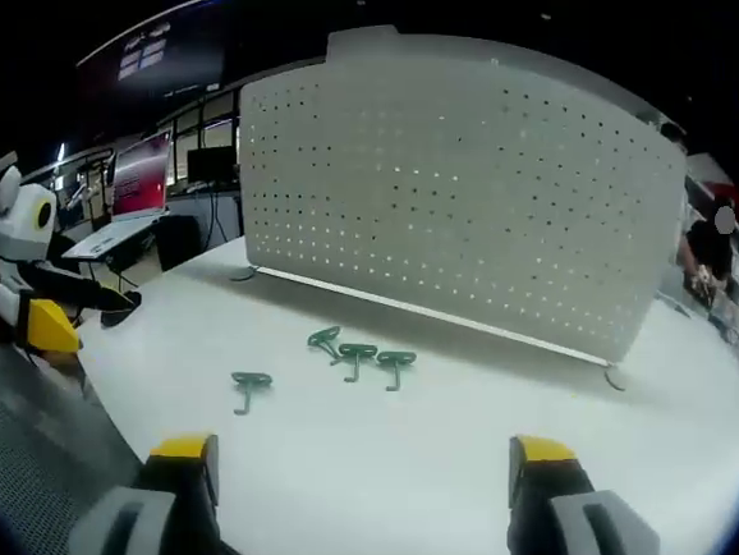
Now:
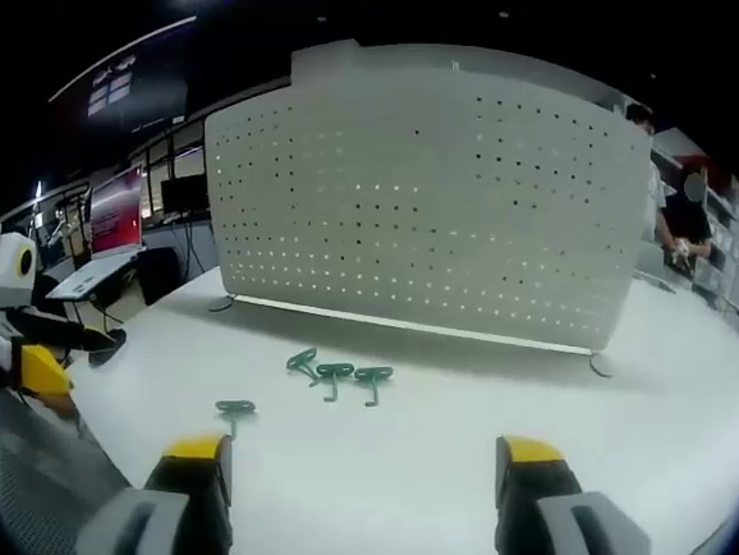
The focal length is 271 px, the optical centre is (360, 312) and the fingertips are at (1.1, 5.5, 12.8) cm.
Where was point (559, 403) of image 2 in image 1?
[573, 409]
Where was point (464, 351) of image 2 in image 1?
[488, 346]
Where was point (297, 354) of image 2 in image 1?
[319, 332]
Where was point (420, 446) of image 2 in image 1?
[437, 437]
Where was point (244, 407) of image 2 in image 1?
[261, 380]
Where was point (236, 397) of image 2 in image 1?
[253, 369]
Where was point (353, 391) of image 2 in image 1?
[375, 374]
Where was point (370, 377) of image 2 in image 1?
[393, 362]
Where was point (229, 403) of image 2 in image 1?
[245, 375]
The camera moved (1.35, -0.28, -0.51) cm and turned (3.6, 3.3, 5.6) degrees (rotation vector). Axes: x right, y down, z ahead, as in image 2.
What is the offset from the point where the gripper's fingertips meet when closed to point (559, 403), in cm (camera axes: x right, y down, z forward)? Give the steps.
Same point in image 1: (573, 409)
Lens distortion: too large to triangulate
Depth by eye ≈ 25.2 cm
Right of the camera ≈ 24.4 cm
Down from the camera ≈ 11.1 cm
From the fingertips = (right, down, depth) - fingertips = (24.4, 11.1, 25.2) - (1.1, 5.5, 12.8) = (23.3, 5.6, 12.4) cm
Between the fingers? no
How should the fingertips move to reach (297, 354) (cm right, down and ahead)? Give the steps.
Same point in image 1: (319, 332)
Lens distortion: small
Without the rotation = (319, 332) rotated by (-3.6, -3.3, -5.6) degrees = (306, 354)
Shift in x = 306 - 297 = 9 px, too small to triangulate
Depth by eye ≈ 33.1 cm
Right of the camera ≈ -7.9 cm
Down from the camera ≈ 5.3 cm
From the fingertips = (right, down, depth) - fingertips = (-7.9, 5.3, 33.1) - (1.1, 5.5, 12.8) = (-9.0, -0.2, 20.3) cm
Between the fingers? no
